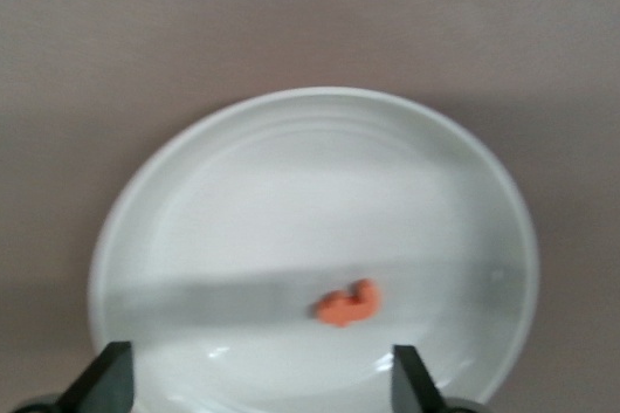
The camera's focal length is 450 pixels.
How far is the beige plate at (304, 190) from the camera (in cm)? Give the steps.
Real span ~ 19.9 cm
Edge pixels: (89, 279), (538, 279)
Span in the image = 538 - 89 = 449 px
Distance = focal length * real span / span in the image = 450 * 19.9 / 449 = 19.9 cm
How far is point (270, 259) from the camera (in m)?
0.21
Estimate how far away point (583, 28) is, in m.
0.20
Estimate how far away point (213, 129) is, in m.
0.18
